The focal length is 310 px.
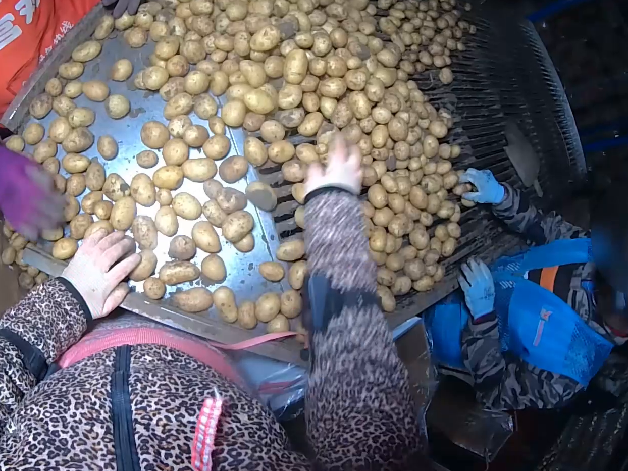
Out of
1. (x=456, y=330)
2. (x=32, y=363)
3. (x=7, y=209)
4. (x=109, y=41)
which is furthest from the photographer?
(x=456, y=330)

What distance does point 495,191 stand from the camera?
0.70 m

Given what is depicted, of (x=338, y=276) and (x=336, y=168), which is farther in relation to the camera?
(x=336, y=168)

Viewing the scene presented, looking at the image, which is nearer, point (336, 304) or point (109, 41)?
point (336, 304)

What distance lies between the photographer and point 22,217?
0.30 meters

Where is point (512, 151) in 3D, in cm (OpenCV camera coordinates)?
(70.5, -28.7, 89.6)

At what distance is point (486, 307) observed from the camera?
63.8 cm

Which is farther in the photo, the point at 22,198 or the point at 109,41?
the point at 109,41

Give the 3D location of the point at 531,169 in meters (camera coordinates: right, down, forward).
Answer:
(0.843, -0.247, 0.950)

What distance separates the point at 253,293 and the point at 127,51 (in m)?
0.54

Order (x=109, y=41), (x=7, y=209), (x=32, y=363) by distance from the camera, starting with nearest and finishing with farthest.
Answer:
(x=32, y=363) → (x=7, y=209) → (x=109, y=41)

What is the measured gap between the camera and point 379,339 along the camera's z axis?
335 mm

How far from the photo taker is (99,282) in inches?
14.02

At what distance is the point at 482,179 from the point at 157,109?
74.9 cm

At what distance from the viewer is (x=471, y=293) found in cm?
64.2

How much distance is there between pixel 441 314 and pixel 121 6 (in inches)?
42.76

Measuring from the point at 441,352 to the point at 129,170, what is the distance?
3.123ft

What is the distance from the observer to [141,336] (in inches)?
14.25

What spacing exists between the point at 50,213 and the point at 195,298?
10.57 inches

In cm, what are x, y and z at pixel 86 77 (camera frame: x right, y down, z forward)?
(-40.6, -30.8, 41.0)

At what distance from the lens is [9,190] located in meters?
0.27

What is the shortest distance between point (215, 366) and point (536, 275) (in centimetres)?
70.0

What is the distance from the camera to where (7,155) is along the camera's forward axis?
0.26 meters
